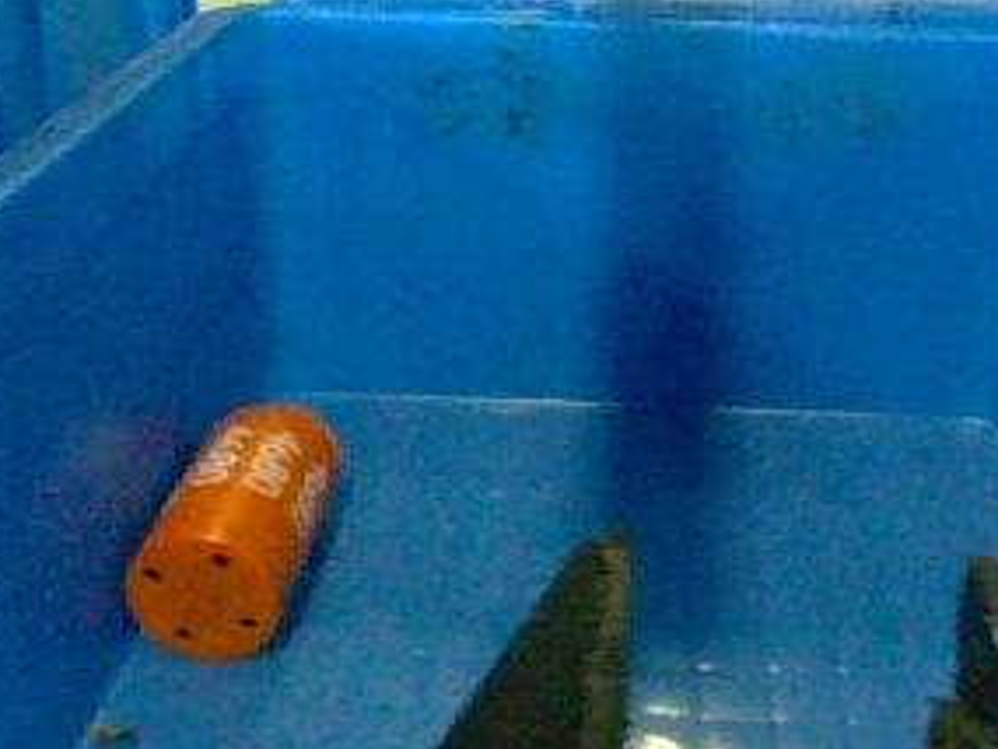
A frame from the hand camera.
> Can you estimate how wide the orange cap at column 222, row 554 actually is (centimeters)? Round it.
About 4 cm.
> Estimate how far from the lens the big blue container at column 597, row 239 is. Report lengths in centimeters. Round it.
Somewhere near 53 cm.
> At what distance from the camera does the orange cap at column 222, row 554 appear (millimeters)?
About 395 mm.
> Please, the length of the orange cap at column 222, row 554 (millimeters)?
Best guess, 84 mm.
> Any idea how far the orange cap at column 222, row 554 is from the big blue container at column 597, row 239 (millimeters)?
approx 193 mm
